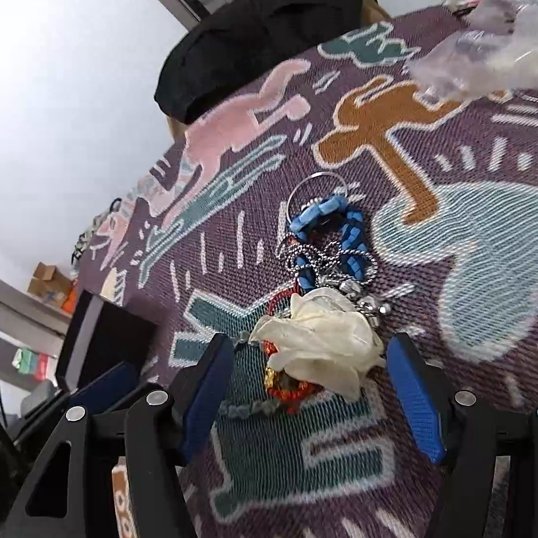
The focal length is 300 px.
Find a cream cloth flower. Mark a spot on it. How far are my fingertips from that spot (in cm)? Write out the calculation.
Where the fingertips would meet: pixel (311, 345), depth ≈ 12.9 cm
Cream cloth flower: pixel (321, 341), depth ≈ 12.7 cm
Ahead = object depth − fingertip depth = 12.7 − 12.9 = -0.2 cm
Right of the fingertips ≈ 0.4 cm
Down from the fingertips ≈ -0.2 cm
Straight-line distance = √(ahead² + right² + down²) = √((-0.2)² + 0.4² + (-0.2)²) = 0.5 cm
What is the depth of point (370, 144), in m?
0.217
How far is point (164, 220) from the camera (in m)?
0.353
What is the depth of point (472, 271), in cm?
13.4
